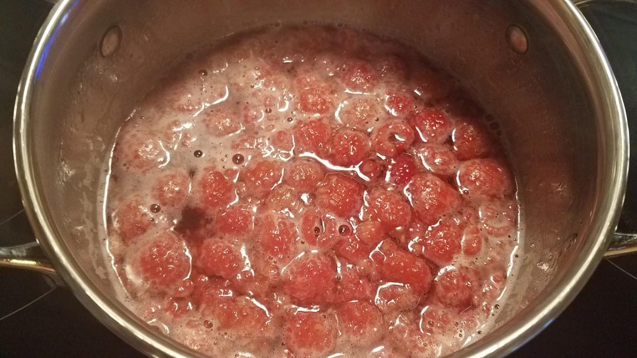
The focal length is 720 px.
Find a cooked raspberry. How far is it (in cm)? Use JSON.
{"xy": [232, 311], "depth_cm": 27.2}
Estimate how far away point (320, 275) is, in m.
0.28
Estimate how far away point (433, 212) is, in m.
0.29
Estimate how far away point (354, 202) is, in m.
0.29
